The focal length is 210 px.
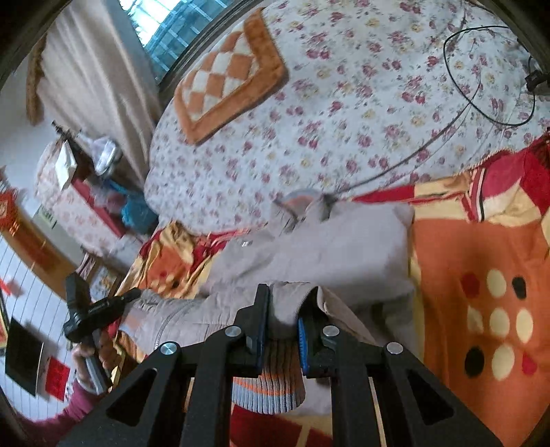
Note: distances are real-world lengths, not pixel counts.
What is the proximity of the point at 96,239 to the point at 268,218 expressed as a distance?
1606mm

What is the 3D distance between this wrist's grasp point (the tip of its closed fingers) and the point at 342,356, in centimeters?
6.9

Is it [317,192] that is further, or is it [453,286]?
[317,192]

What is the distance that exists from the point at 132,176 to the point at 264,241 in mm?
1315

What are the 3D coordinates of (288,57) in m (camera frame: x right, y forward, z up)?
(0.023, 0.356, 0.400)

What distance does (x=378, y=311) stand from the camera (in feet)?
0.70

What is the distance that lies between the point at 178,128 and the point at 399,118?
0.66 metres

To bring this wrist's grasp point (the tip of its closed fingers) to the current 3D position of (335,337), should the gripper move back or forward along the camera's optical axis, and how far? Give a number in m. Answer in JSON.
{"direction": "back", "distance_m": 0.054}

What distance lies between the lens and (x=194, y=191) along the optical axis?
2.407ft

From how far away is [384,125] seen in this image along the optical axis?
33.6cm

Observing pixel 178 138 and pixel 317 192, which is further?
pixel 178 138

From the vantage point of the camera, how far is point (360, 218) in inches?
12.96

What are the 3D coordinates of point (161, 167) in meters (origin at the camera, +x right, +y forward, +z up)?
(-0.489, 0.765, 0.283)

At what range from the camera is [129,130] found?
0.77m

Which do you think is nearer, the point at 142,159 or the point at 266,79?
the point at 266,79

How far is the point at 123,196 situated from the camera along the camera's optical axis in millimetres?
1007

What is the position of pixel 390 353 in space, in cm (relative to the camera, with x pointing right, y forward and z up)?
(4.2, 6.2, -4.4)

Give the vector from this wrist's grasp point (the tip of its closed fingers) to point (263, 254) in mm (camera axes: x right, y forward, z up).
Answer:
(-31, 315, -6)

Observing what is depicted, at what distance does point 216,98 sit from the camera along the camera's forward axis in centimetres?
48.1

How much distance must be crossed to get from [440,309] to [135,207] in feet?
4.40

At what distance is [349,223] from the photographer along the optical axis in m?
0.34

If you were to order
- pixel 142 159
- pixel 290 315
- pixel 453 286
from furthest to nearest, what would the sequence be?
pixel 142 159
pixel 453 286
pixel 290 315

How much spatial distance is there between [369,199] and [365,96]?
22.2 cm

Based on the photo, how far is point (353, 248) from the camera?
29.0cm

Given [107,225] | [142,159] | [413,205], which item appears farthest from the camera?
[107,225]

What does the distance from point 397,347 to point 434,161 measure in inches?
15.44

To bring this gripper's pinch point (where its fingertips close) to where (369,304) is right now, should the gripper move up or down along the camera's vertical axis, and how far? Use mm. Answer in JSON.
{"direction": "down", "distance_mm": 40}
